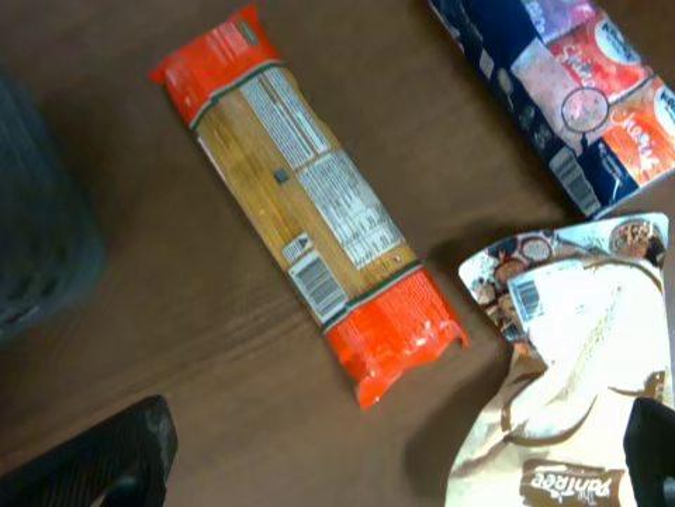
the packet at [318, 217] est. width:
82 mm
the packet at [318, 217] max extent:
282 mm
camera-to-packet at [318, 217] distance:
312 mm
